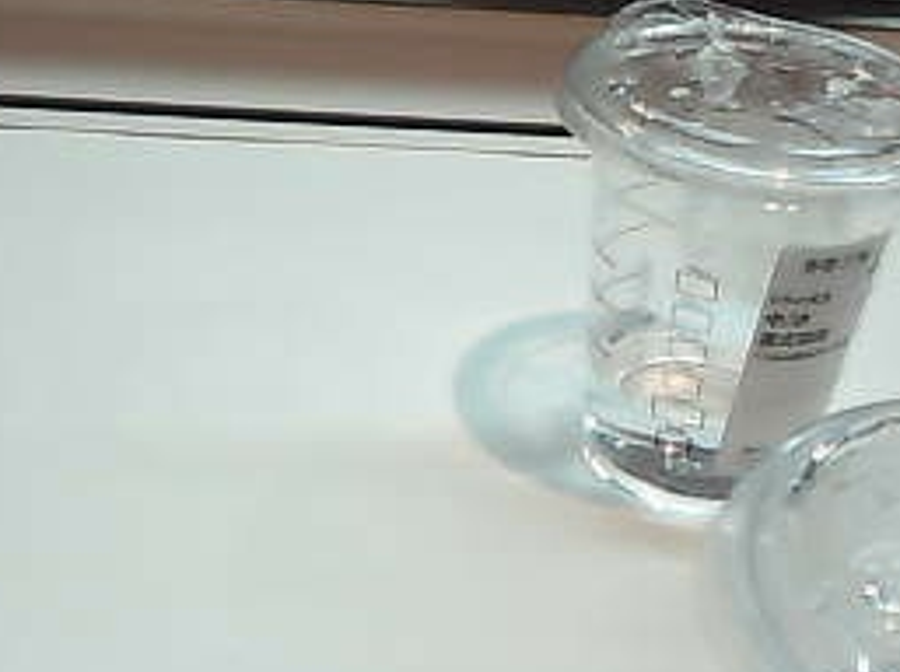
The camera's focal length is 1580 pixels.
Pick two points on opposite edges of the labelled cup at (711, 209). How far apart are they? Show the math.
True span ≈ 12.1 cm
Edge pixels: (582, 435), (816, 29)
Span in the image = √((816 - 582)² + (435 - 29)²) = 469 px
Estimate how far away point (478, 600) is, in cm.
38.5
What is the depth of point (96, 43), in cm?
66.6
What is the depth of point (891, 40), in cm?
75.2
